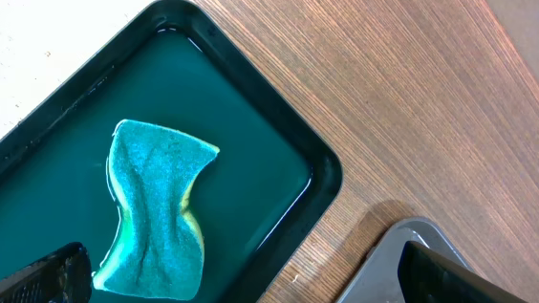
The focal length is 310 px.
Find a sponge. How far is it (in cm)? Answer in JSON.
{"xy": [152, 263], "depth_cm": 19.9}
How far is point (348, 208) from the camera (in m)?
0.29
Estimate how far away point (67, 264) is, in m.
0.08
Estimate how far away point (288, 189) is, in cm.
26.2
